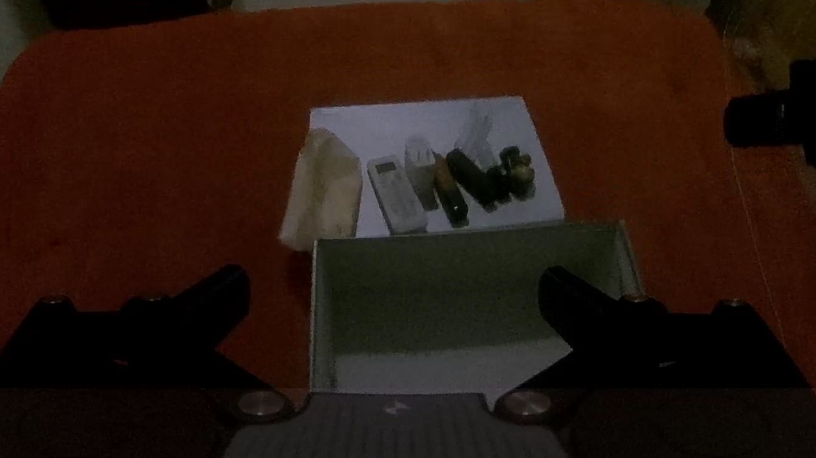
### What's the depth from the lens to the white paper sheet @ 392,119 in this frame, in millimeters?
About 694mm

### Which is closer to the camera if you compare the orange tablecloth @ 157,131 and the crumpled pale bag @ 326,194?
The crumpled pale bag

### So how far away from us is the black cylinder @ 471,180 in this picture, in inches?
About 23.9in

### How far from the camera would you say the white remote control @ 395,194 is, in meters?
About 0.588m

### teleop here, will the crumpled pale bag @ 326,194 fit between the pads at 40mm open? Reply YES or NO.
NO

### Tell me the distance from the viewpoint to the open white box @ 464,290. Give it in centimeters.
About 54.5cm

